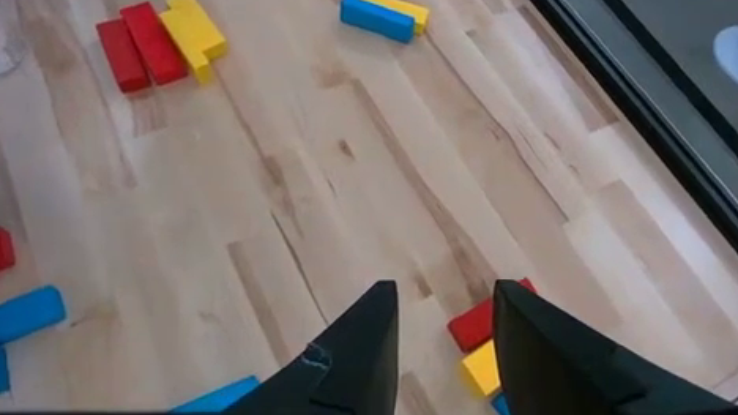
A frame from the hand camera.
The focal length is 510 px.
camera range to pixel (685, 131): 1.583 m
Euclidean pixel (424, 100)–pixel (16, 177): 0.356 m
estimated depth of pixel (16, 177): 0.438 m
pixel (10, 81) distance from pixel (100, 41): 0.083 m
